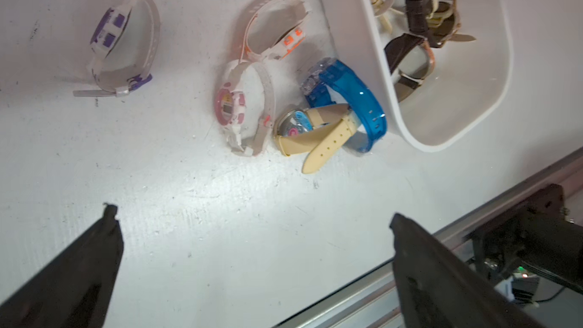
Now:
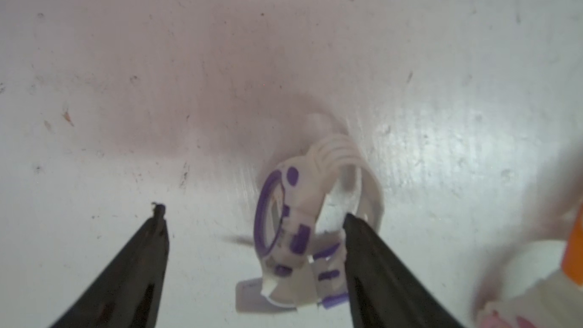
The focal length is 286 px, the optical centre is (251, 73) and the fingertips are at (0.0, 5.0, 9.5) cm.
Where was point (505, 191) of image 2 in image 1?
[217, 36]
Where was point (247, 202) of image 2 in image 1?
[82, 51]
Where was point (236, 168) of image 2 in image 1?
[76, 26]
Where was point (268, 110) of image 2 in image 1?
out of view
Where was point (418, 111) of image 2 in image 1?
out of view
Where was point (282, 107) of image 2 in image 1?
out of view
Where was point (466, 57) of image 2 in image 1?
out of view
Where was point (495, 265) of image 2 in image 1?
[219, 75]
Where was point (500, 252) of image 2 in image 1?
[220, 68]
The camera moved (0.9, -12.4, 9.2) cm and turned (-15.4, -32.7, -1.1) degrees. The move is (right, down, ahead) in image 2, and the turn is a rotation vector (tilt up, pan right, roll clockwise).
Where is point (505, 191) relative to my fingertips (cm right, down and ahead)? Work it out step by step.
Same point in image 1: (217, 36)
Lens distortion: small
Without the rotation = (217, 36) rotated by (15.4, 32.7, 1.1) degrees = (397, -57)
Disparity in y = -57 − 191 = -248 px
Pixels from centre = -57 − 73 = -130 px
Depth = (focal length × move down − pixels from centre × move ahead) / disparity = (286 × (-12.4) − (-130) × 9.2) / (-248) = (-3546.4 − (-1196)) / (-248) = -2350.4 / (-248) = 9.5 cm
Right of the camera ≈ 8.4 cm
Down from the camera ≈ 3.7 cm
From the fingertips = (right, down, depth) − fingertips = (8.4, 3.7, 9.5) − (0.0, 5.0, 9.5) = (8.4, -1.3, 0.0) cm
Is that point where the fingertips would close? no
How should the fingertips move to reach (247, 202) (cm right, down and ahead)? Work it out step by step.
Same point in image 1: (82, 51)
Lens distortion: small
Without the rotation = (82, 51) rotated by (15.4, 32.7, 1.1) degrees = (260, -24)
Disparity in y = -24 − 202 = -226 px
Pixels from centre = -24 − 73 = -97 px
Depth = (focal length × move down − pixels from centre × move ahead) / disparity = (286 × (-12.4) − (-97) × 9.2) / (-226) = (-3546.4 − (-892.4)) / (-226) = -2654 / (-226) = 11.7 cm
Right of the camera ≈ -0.2 cm
Down from the camera ≈ 5.0 cm
From the fingertips = (right, down, depth) − fingertips = (-0.2, 5.0, 11.7) − (0.0, 5.0, 9.5) = (-0.2, 0.0, 2.2) cm
Is that point where the fingertips would close? no
